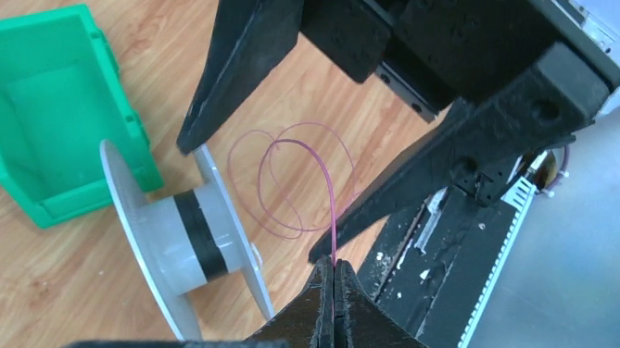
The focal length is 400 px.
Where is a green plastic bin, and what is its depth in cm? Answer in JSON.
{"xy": [33, 62], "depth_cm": 40.8}
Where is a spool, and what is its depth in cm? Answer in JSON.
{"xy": [183, 229], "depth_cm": 30.8}
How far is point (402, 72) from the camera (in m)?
0.181
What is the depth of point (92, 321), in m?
0.402
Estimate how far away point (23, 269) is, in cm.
39.5
